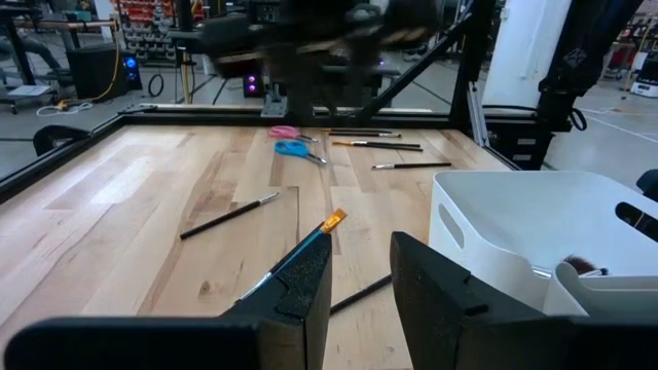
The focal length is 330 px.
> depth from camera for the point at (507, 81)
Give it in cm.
325.4 centimeters
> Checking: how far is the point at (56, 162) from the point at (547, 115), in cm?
94.8 centimeters
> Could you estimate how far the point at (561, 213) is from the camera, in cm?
37.2 centimeters
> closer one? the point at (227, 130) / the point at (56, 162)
The point at (56, 162)
